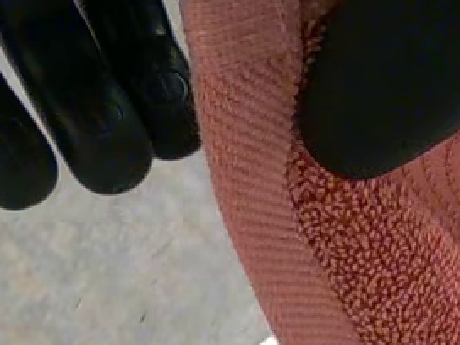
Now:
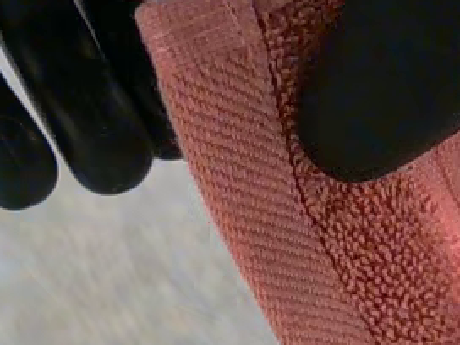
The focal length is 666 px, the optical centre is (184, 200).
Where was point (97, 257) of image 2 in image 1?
out of view
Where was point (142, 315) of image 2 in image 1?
out of view
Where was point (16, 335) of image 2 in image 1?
out of view
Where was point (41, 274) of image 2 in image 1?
out of view
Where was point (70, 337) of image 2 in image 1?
out of view
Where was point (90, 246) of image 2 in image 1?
out of view
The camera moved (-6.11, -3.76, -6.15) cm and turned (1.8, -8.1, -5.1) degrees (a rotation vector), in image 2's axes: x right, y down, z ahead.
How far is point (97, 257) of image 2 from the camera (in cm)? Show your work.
In image 1: out of view, so can't triangulate
Depth ≈ 68.8 cm
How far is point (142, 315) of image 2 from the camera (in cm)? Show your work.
In image 1: out of view, so can't triangulate
Depth ≈ 69.9 cm
